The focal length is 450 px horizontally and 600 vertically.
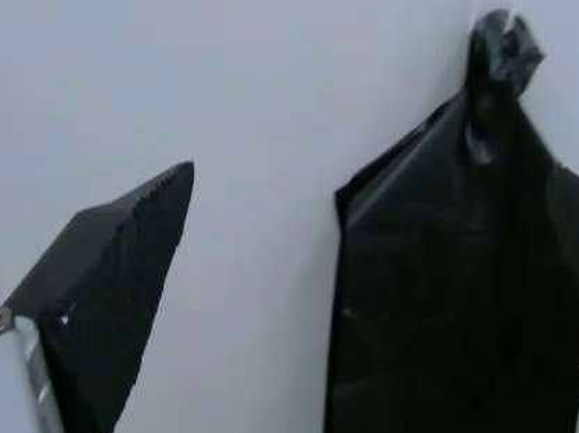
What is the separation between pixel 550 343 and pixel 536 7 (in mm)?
285

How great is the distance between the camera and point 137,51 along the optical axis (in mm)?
432

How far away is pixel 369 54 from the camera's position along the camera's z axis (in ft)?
1.495

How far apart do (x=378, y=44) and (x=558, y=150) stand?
23.8cm

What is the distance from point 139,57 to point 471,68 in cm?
33.4

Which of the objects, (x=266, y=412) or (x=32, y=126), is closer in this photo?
(x=32, y=126)

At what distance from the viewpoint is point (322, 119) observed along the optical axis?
462 mm

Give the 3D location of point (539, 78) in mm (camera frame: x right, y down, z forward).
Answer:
(284, -117, 478)

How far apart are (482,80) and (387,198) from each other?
0.136 meters

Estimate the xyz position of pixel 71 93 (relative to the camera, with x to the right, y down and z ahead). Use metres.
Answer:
(-0.202, -0.087, 0.433)

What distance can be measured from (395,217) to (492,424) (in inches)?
9.10

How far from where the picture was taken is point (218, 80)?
0.445 m

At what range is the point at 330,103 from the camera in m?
0.460

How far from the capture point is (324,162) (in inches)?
18.51

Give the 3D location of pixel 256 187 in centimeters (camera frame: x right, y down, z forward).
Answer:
(-3.2, -2.3, 46.7)

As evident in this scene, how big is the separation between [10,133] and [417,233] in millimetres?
398

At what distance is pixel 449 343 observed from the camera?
1.633 ft

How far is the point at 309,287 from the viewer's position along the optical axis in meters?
0.493

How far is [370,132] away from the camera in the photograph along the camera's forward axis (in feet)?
1.540
